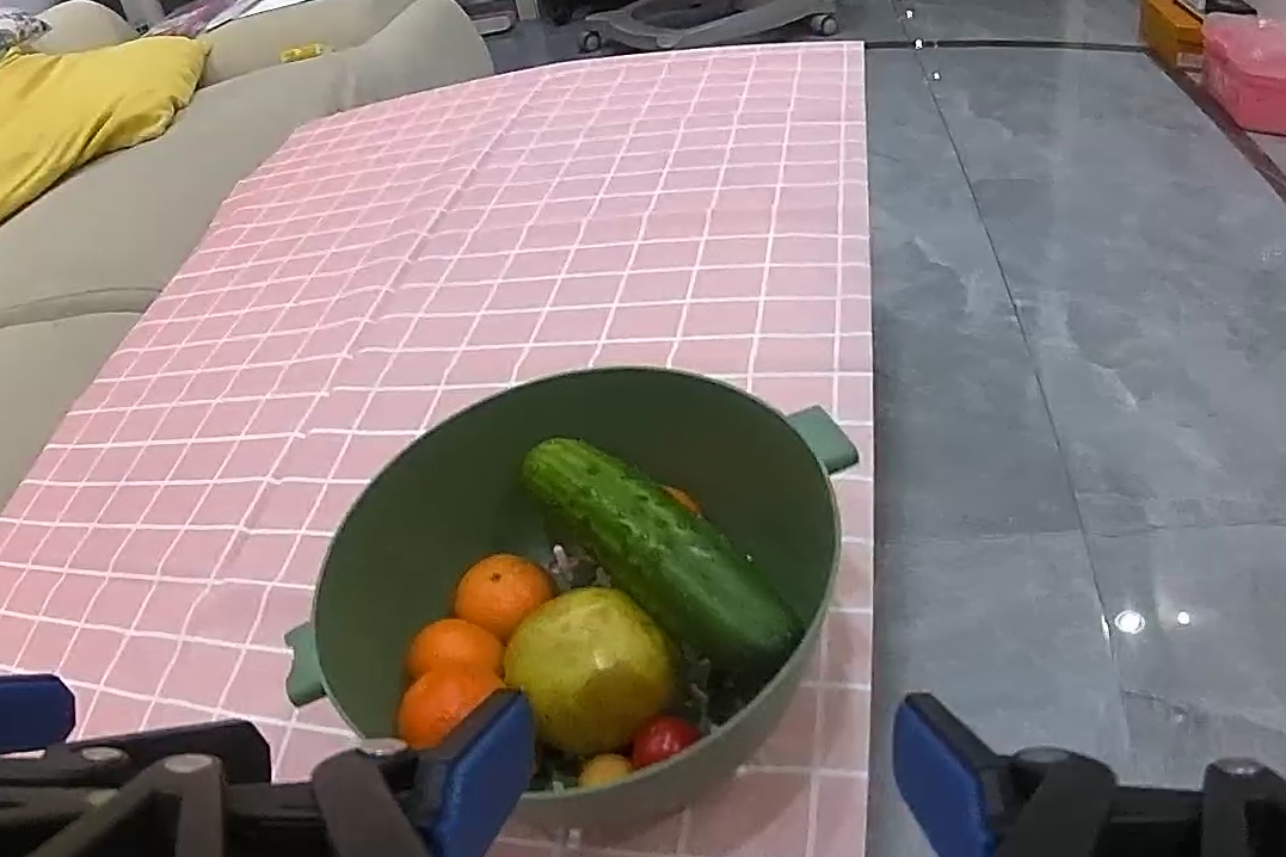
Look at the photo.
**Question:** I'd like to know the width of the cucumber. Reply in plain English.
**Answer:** A gripper closing on the cucumber needs an opening of about 3.7 centimeters.

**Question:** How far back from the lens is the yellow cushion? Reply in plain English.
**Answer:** The photo places the yellow cushion at a depth of 100.4 centimeters.

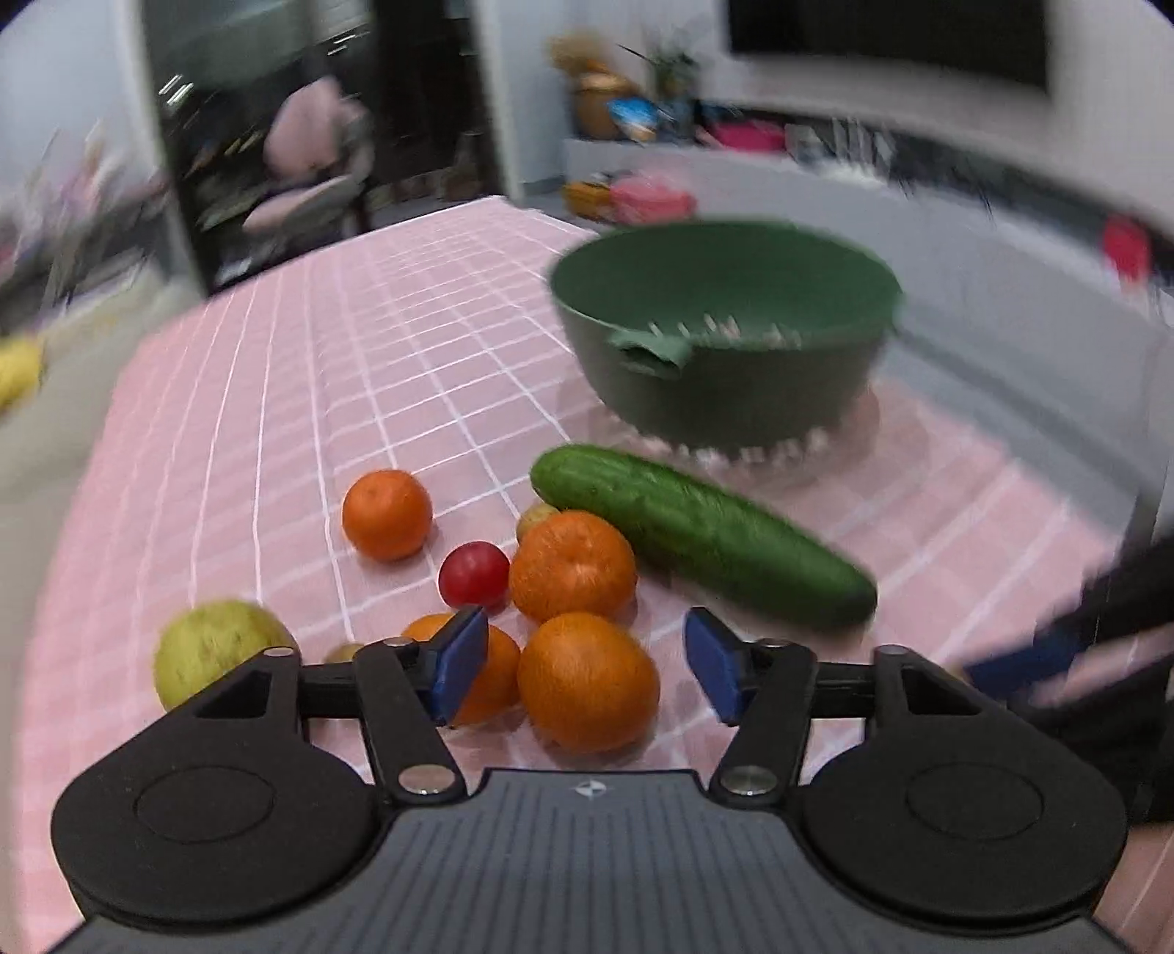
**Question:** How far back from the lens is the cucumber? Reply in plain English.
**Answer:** The photo places the cucumber at a depth of 19.5 centimeters.

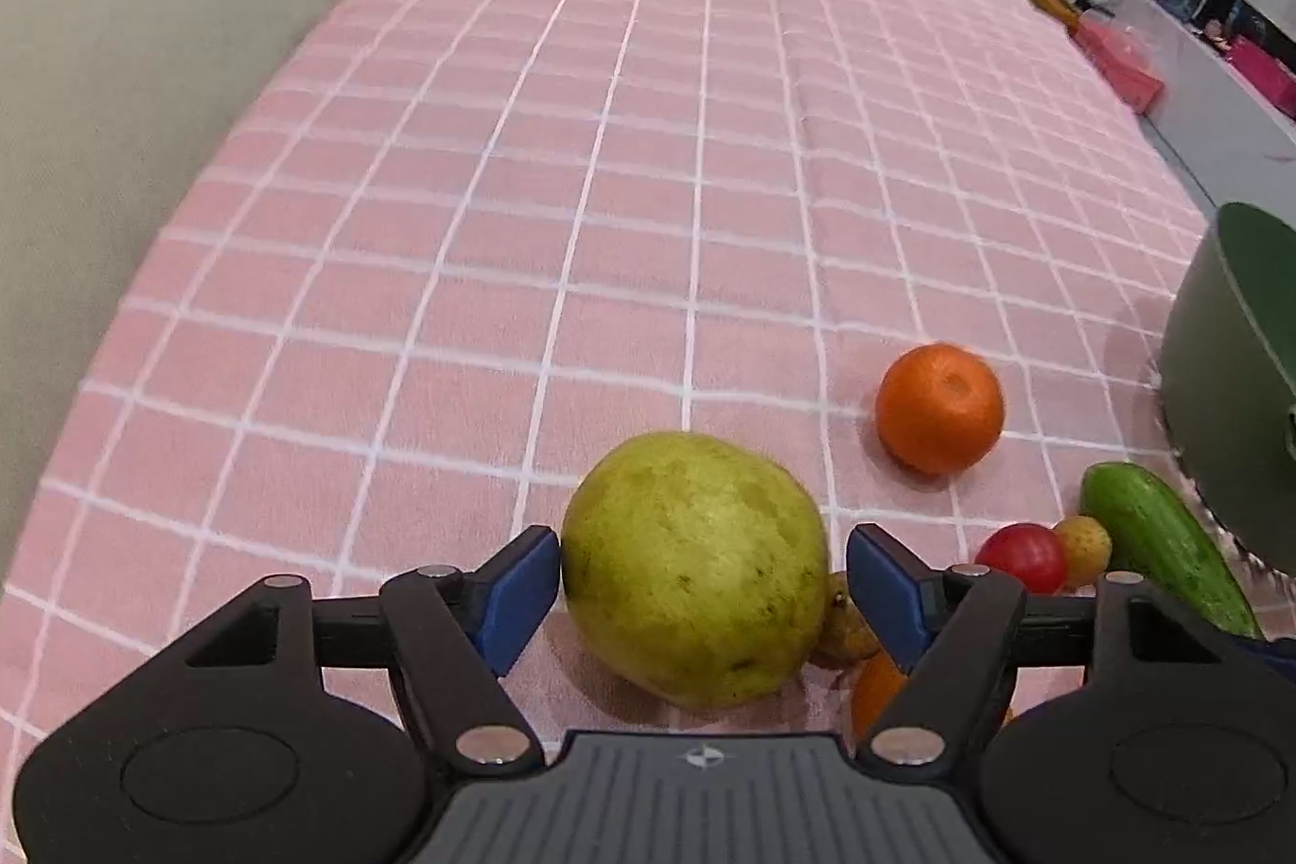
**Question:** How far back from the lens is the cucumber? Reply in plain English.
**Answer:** The photo places the cucumber at a depth of 19.4 centimeters.

